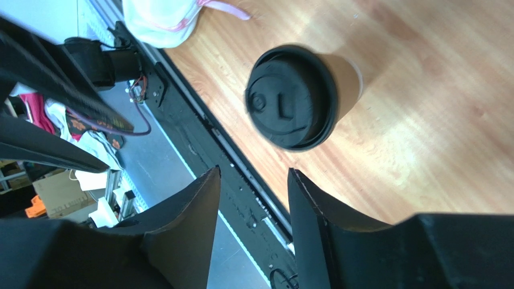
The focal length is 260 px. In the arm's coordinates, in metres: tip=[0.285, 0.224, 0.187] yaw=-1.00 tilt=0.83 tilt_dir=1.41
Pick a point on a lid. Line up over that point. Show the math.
Lid: pixel (291, 92)
Spot straight below the gripper: (317, 136)
Error right in the picture ~ -0.017 m
Error up in the picture ~ 0.035 m
Picture right, in the arm's axes = (cos(yaw), sin(yaw)) = (cos(-1.00), sin(-1.00)) = (0.540, -0.841)
Picture up, in the arm's axes = (-sin(yaw), cos(yaw)) = (0.841, 0.540)
Move = error right * picture right + error up * picture up = -0.017 * (0.540, -0.841) + 0.035 * (0.841, 0.540) = (0.020, 0.033) m
Target = tip + move = (0.285, 0.224) + (0.020, 0.033) = (0.305, 0.257) m
Distance to move = sqrt(0.020**2 + 0.033**2) = 0.039 m
Already lined up (within 0.02 m)? 0.039 >= 0.02, so no
